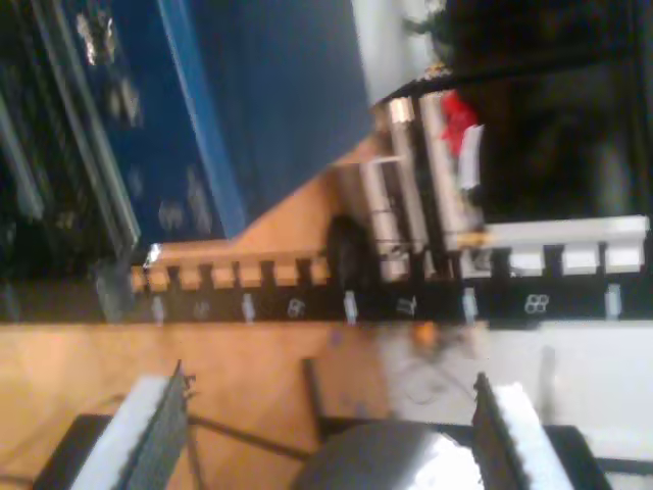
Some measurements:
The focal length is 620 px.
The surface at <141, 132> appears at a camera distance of 0.25 m.
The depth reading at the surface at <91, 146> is 0.26 m.
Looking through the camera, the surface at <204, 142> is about 0.23 m away.
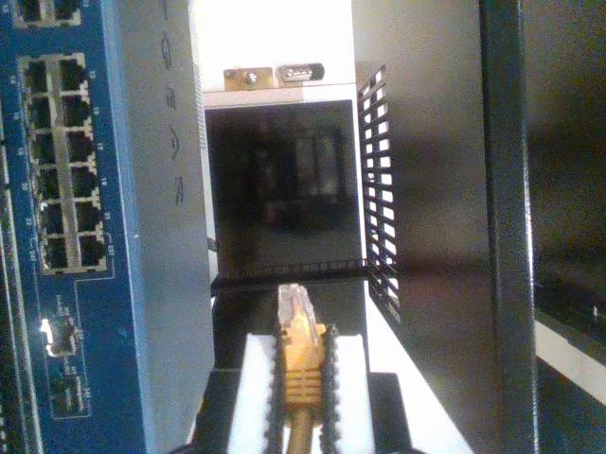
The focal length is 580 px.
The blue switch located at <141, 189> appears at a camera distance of 0.27 m.
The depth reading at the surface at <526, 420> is 0.26 m.
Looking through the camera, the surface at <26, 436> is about 0.24 m away.
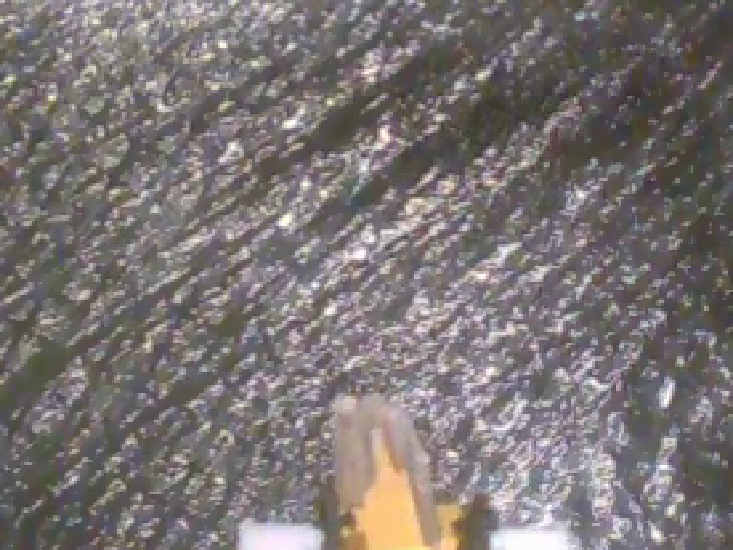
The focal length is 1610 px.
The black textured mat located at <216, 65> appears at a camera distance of 0.34 m.
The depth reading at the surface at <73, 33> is 0.34 m.
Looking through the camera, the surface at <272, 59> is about 0.35 m away.
